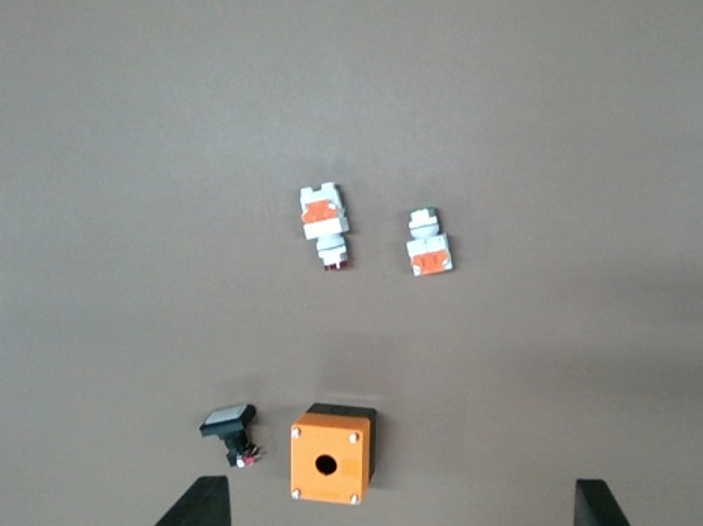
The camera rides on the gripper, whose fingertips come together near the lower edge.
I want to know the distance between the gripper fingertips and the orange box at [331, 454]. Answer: 0.423 m
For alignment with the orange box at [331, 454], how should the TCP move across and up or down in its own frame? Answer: left by 0.095 m and down by 0.130 m
